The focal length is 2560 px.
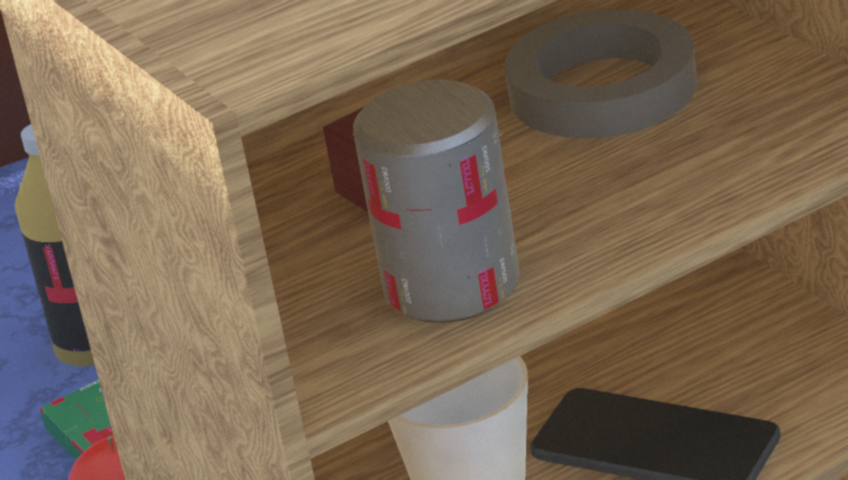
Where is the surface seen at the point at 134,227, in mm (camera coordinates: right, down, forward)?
(-152, -7, 1346)

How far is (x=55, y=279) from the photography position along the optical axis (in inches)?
80.06

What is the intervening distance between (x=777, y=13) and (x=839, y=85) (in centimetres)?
8.3

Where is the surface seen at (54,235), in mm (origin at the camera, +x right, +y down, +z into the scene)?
(-290, -4, 2010)

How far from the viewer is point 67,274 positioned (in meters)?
2.03

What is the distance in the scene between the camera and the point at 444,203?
4.292ft

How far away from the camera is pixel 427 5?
1.25m

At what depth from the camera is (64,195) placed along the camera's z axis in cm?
143.6

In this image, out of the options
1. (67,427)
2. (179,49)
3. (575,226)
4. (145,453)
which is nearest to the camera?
(179,49)

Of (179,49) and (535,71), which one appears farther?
(535,71)

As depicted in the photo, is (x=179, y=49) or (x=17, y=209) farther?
(x=17, y=209)

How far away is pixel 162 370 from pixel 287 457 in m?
0.15

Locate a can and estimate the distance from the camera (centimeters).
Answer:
[437, 200], 130.7 centimeters

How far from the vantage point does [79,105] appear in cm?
134.3

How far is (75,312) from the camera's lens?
2.05 metres

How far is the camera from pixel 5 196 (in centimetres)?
233.1

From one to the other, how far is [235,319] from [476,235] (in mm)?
141

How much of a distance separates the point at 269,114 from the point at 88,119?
0.589 feet
